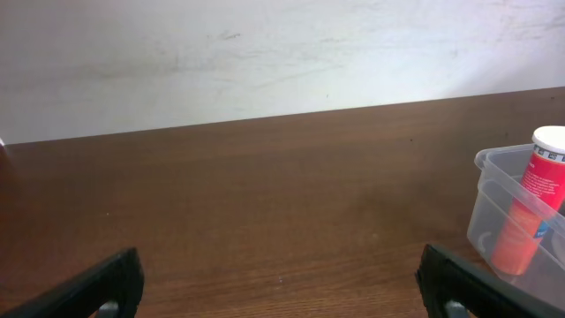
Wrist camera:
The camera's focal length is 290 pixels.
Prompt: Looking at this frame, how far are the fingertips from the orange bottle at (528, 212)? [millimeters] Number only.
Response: 228

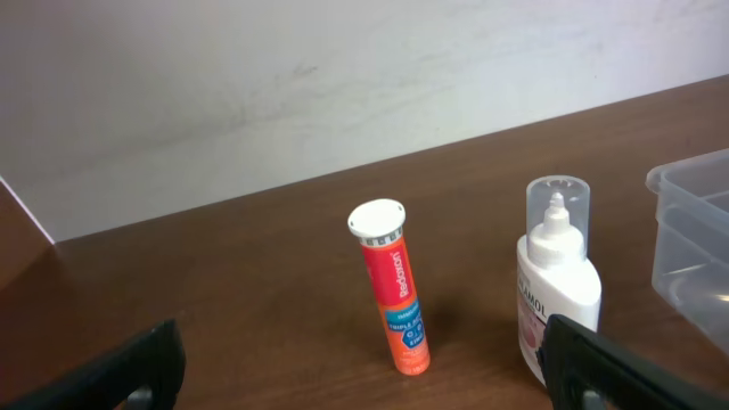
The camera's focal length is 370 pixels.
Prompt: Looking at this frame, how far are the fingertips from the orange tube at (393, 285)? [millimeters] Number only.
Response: 137

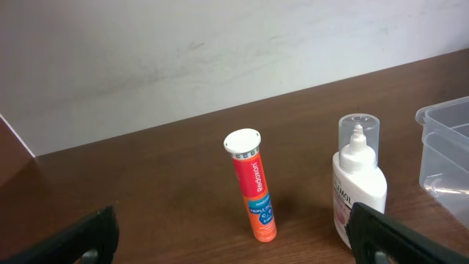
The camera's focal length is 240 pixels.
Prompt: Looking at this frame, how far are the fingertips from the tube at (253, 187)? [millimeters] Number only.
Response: 140

